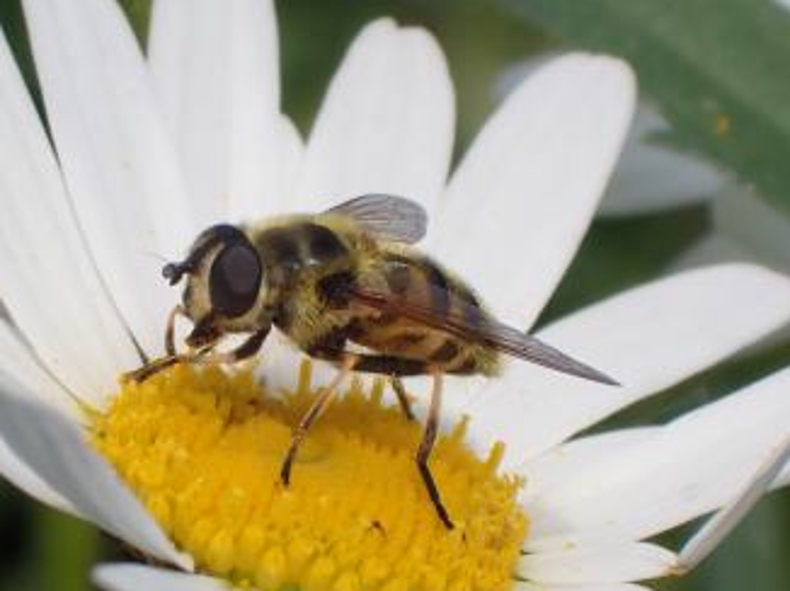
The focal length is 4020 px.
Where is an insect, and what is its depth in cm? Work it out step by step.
Pixel: (347, 311)
Edges: (168, 267), (614, 383)
Span in pixels = √((614 − 168)² + (383 − 267)²) = 461 px
Real span ≈ 1.6 cm
Depth = focal length × real span / span in pixels = 4020 × 1.6 / 461 = 14.0 cm
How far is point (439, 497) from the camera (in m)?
0.14
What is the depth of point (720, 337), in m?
0.15
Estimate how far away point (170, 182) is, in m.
0.15
